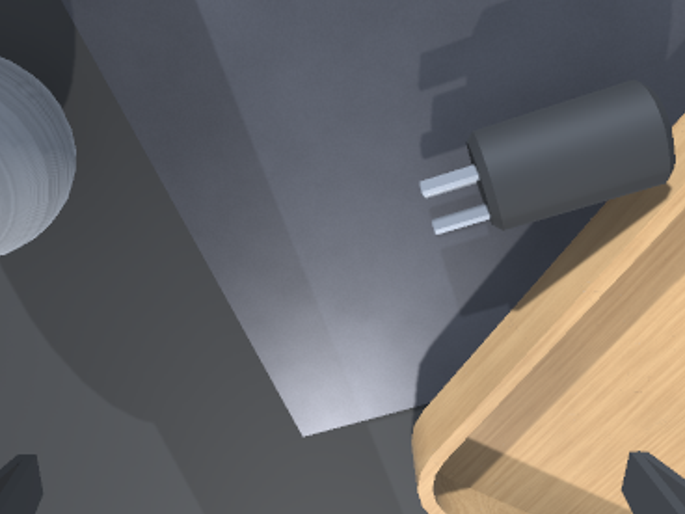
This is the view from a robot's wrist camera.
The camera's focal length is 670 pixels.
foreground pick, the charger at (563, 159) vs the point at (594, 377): charger at (563, 159)
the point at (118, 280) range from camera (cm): 22.3
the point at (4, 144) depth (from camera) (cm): 15.0
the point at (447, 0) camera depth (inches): 6.9
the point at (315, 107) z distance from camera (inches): 7.5
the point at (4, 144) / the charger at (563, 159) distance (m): 0.136
